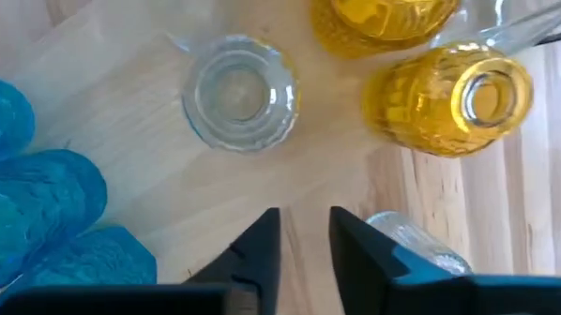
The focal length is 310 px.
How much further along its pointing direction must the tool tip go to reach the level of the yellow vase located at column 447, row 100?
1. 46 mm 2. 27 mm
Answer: 1.
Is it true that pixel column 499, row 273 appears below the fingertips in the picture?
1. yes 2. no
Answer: 1.
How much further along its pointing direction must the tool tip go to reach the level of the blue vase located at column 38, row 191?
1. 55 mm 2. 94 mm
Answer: 1.
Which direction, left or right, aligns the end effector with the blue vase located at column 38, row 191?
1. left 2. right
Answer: 1.
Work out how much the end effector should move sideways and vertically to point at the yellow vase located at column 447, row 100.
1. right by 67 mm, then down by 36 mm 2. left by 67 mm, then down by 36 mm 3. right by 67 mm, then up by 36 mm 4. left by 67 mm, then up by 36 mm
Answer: 3.
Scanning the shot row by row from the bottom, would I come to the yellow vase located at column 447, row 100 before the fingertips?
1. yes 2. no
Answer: 2.
